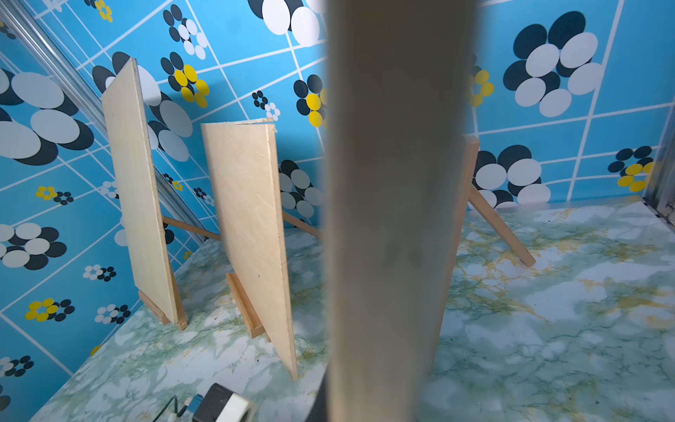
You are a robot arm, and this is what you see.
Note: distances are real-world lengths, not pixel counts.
How far does the point at (299, 141) sit from the point at (573, 186)? Answer: Just about 56.0cm.
From where this photo was taken, how far away is the point at (480, 319)? Answer: Around 32.7cm.
What's the distance from my viewpoint to the point at (176, 22)? Answer: The point at (176, 22) sits about 47.8cm away.
When you look at this photo, can you tell me which of the two, the point at (573, 186) or the point at (614, 64), is positioned farther away from the camera that took it? Answer: My answer is the point at (573, 186).
the depth at the point at (299, 141)? Answer: That's 55.7cm.
